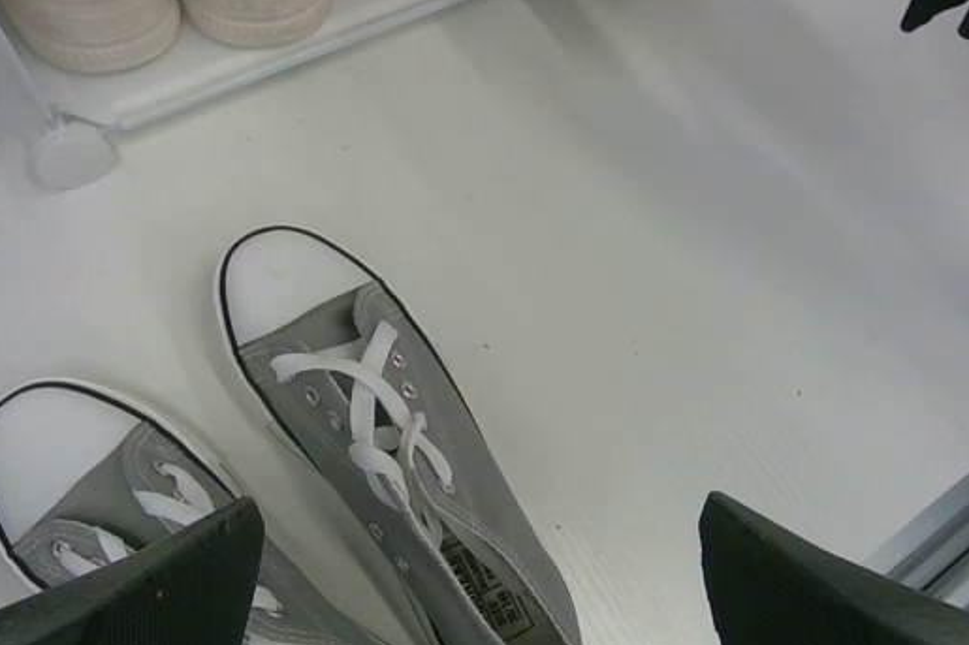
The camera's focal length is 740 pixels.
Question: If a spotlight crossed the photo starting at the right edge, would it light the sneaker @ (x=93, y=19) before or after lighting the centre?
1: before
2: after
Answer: 2: after

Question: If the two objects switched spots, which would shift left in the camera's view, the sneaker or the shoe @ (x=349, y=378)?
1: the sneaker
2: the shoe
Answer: 2: the shoe

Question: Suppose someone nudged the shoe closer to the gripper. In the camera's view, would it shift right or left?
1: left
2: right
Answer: 2: right

